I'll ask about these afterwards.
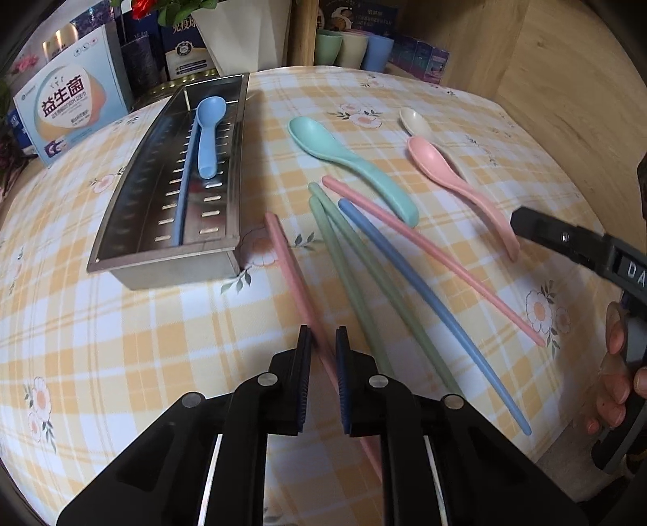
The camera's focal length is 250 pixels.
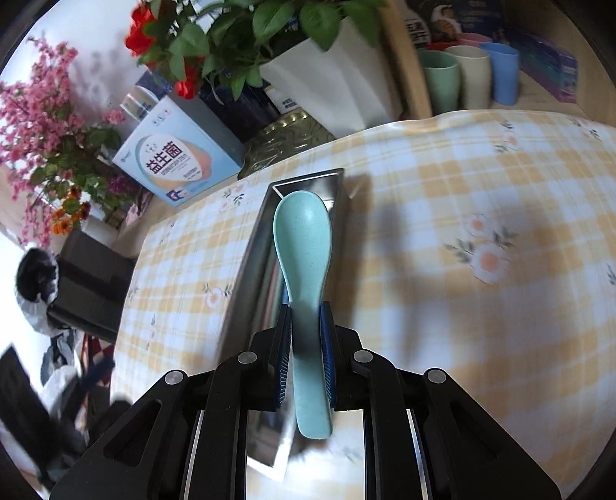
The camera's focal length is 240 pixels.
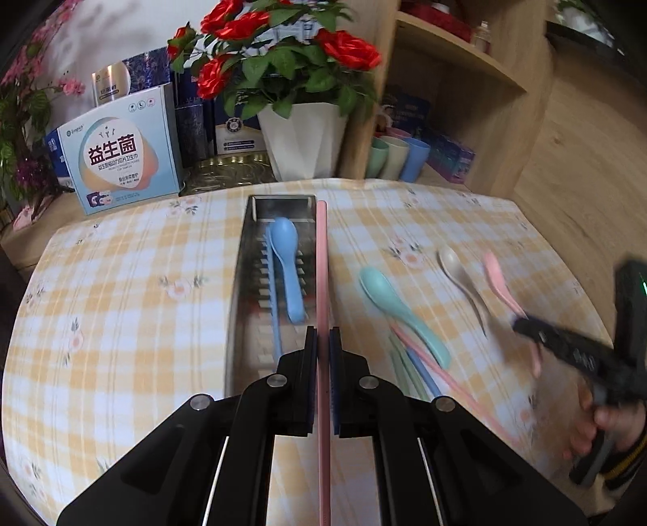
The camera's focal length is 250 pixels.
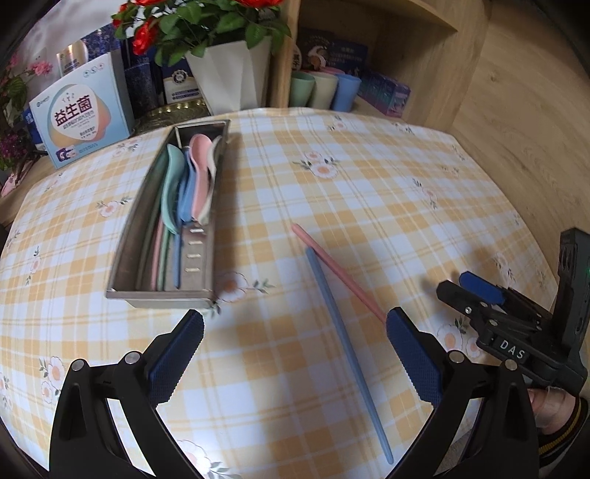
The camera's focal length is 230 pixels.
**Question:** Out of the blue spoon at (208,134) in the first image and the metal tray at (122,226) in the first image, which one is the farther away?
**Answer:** The blue spoon

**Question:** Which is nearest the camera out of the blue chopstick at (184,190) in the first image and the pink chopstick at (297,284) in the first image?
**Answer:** The pink chopstick

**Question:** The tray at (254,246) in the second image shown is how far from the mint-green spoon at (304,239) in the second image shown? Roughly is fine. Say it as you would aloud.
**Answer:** One hundred fifteen millimetres

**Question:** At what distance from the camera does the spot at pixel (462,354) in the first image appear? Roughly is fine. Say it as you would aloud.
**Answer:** One hundred thirty millimetres

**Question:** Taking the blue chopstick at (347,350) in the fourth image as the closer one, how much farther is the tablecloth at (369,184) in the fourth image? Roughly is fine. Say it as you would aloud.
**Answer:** One hundred thirty-one millimetres

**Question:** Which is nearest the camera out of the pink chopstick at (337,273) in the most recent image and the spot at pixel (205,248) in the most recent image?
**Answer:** The spot at pixel (205,248) in the most recent image

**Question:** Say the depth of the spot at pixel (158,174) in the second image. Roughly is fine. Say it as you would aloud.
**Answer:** Four hundred sixty-nine millimetres

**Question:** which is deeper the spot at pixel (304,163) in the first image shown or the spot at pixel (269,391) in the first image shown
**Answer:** The spot at pixel (304,163) in the first image shown

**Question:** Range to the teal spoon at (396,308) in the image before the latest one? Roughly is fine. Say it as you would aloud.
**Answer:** Two hundred sixty-four millimetres

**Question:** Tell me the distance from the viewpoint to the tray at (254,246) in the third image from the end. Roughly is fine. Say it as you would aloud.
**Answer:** Two hundred forty-five millimetres

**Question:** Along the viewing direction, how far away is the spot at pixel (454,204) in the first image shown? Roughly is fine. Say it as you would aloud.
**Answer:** One hundred ninety-five millimetres

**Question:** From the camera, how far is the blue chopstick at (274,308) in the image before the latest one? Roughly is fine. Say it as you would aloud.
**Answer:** Two hundred fifty-six millimetres

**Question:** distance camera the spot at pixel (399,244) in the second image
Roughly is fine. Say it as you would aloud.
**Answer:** Two hundred seven millimetres

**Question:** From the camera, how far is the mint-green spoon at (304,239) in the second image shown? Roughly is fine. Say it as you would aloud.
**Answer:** One hundred forty-two millimetres

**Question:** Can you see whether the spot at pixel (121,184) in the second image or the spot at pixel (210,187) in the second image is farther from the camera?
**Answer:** The spot at pixel (121,184) in the second image

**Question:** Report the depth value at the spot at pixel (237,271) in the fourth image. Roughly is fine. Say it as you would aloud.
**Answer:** Two hundred seven millimetres

